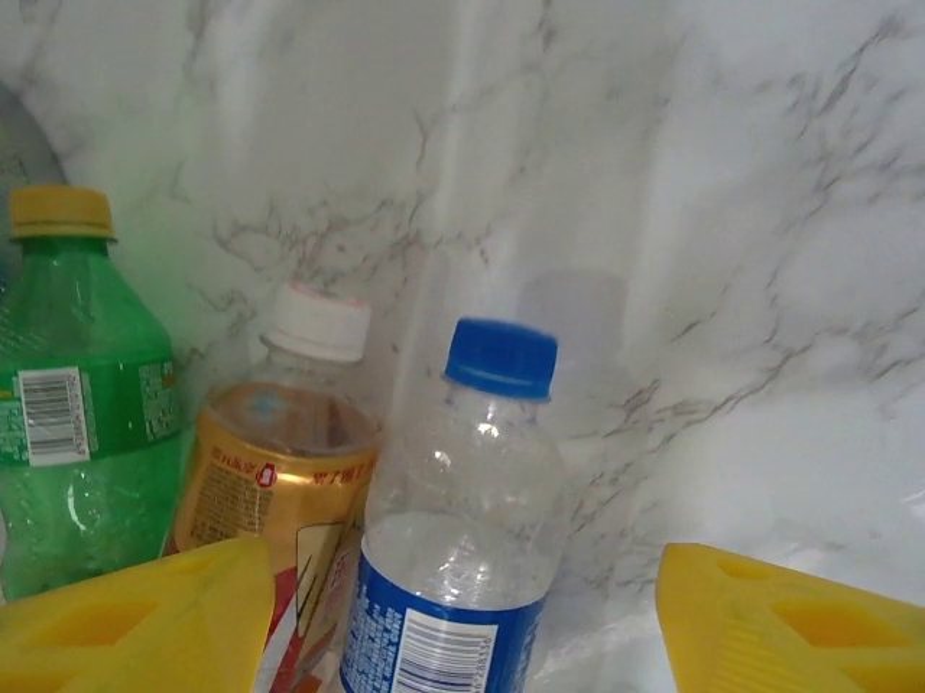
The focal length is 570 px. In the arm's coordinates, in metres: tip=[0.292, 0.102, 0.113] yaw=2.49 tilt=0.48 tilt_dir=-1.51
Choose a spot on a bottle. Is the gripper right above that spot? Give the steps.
Bottle: at (467, 506)
Going straight down, the gripper lands at: (565, 439)
Error right in the picture ≈ -0.018 m
Error up in the picture ≈ -0.009 m
Picture right, in the arm's axes = (cos(yaw), sin(yaw)) = (cos(2.49), sin(2.49)) = (-0.795, 0.606)
Picture up, in the arm's axes = (-sin(yaw), cos(yaw)) = (-0.606, -0.795)
Move = error right × picture right + error up × picture up = -0.018 × (-0.795, 0.606) + (-0.009) × (-0.606, -0.795) = (0.020, -0.004) m
Target = tip + move = (0.292, 0.102) + (0.020, -0.004) = (0.312, 0.098) m
Distance to move = √(0.020² + (-0.004)²) = 0.02040 m
Lined up (within 0.02 m)? 0.02040 ≥ 0.02, so no
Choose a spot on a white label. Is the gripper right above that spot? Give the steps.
White label: at (49, 393)
Going straight down, the gripper lands at: (565, 439)
Error right in the picture ≈ -0.156 m
Error up in the picture ≈ 0.016 m
Picture right, in the arm's axes = (cos(yaw), sin(yaw)) = (cos(2.49), sin(2.49)) = (-0.795, 0.606)
Picture up, in the arm's axes = (-sin(yaw), cos(yaw)) = (-0.606, -0.795)
Move = error right × picture right + error up × picture up = -0.156 × (-0.795, 0.606) + 0.016 × (-0.606, -0.795) = (0.114, -0.107) m
Target = tip + move = (0.292, 0.102) + (0.114, -0.107) = (0.406, -0.005) m
Distance to move = √(0.114² + (-0.107)²) = 0.156 m
Lined up (within 0.02 m)? 0.156 ≥ 0.02, so no
